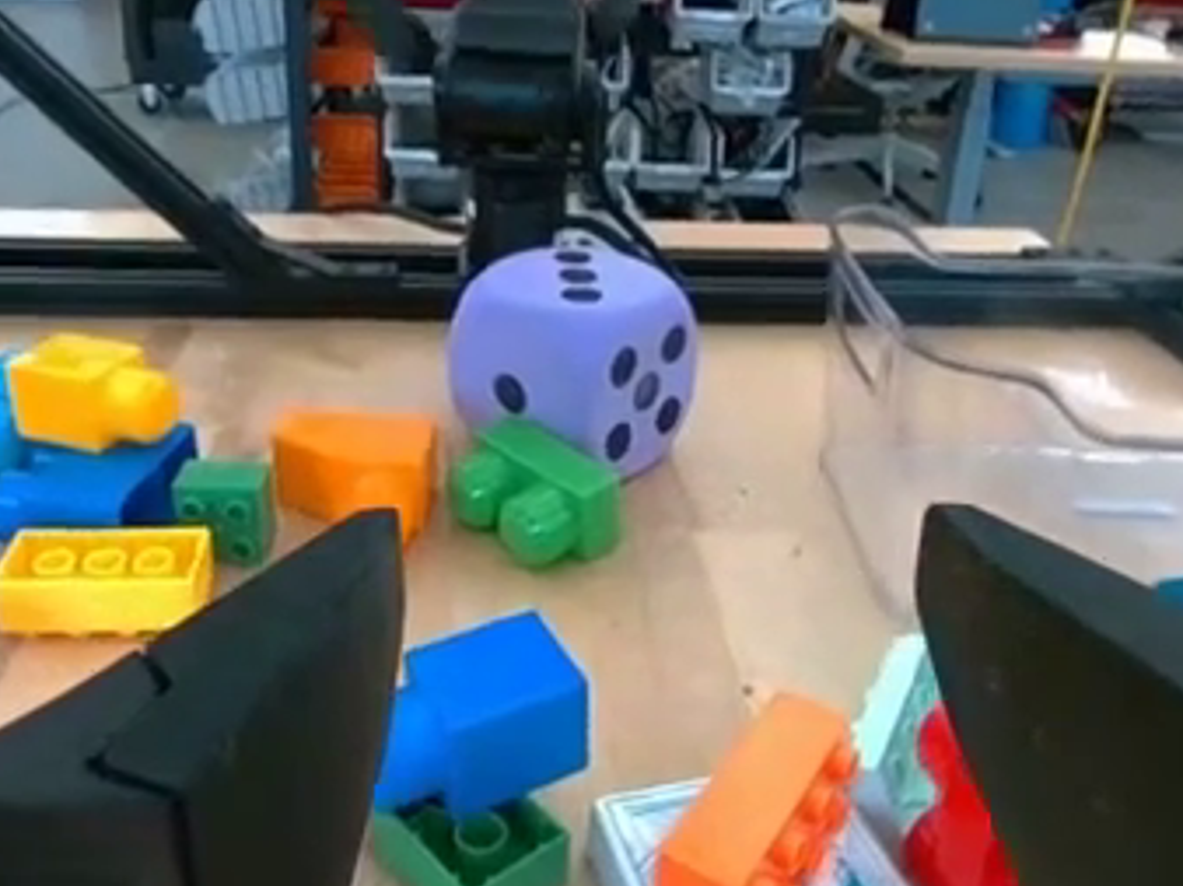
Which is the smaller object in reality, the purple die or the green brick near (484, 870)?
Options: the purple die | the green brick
the green brick

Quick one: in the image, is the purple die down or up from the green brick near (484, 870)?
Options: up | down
up

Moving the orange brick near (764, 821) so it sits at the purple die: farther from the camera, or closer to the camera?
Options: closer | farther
farther

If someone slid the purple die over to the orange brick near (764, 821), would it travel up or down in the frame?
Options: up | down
down

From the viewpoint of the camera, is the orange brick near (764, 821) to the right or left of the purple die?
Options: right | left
right

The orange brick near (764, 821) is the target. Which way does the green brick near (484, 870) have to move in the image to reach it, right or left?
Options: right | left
right

